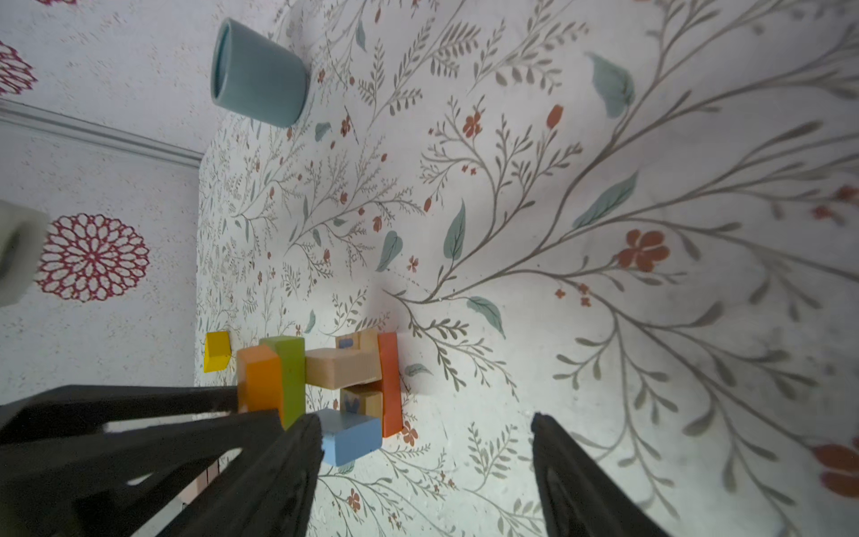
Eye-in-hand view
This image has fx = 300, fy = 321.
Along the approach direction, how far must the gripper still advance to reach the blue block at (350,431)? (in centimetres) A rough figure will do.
Approx. 4 centimetres
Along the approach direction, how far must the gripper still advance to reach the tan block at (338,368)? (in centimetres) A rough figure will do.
Approx. 5 centimetres
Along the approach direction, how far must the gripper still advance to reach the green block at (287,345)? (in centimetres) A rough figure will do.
Approx. 7 centimetres
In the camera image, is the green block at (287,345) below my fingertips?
No
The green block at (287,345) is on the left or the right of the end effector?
Left
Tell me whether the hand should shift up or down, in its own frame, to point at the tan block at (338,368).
Down
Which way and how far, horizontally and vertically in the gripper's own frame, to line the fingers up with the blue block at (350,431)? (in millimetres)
38 millimetres left, then 56 millimetres down
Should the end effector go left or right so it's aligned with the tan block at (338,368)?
Left
